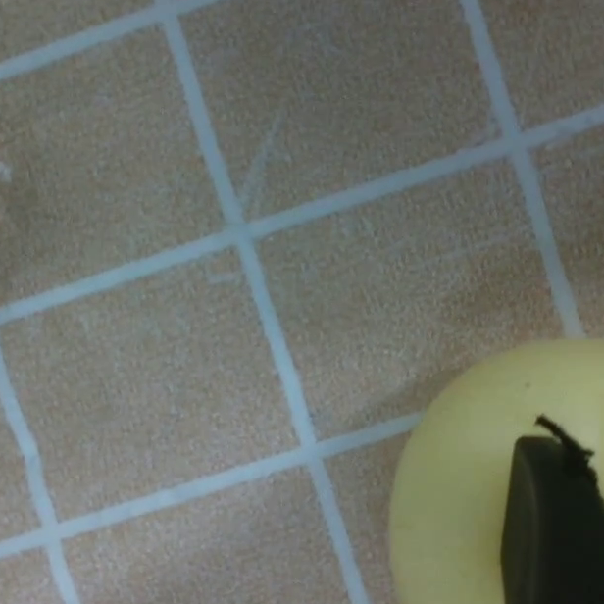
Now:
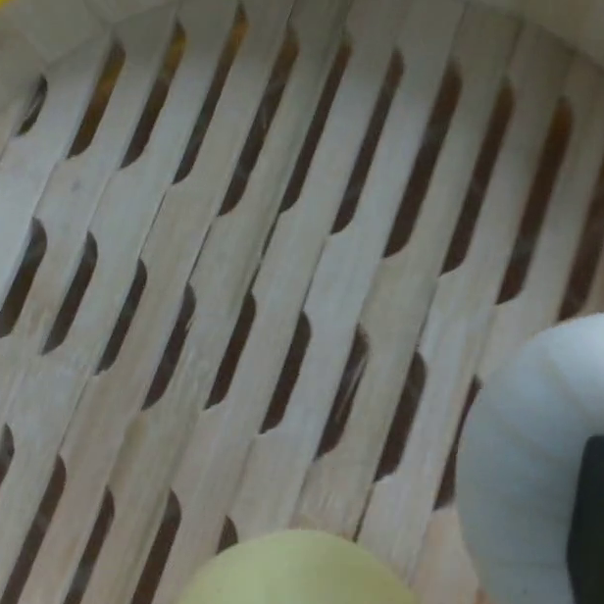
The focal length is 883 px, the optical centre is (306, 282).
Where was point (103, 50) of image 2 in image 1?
out of view
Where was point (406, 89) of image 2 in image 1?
out of view
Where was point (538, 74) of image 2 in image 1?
out of view
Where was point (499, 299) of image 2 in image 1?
out of view
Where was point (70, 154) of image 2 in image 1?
out of view
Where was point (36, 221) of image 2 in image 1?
out of view
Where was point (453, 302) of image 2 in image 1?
out of view
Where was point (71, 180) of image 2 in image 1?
out of view
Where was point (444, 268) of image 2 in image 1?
out of view
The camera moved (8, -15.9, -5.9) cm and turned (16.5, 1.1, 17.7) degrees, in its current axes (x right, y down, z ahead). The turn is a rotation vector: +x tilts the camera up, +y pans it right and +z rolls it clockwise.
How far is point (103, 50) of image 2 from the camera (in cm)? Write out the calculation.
Same point in image 1: out of view, so can't triangulate
Estimated depth: about 23.2 cm
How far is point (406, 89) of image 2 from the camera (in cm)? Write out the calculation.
Same point in image 1: out of view, so can't triangulate
Estimated depth: about 22.1 cm
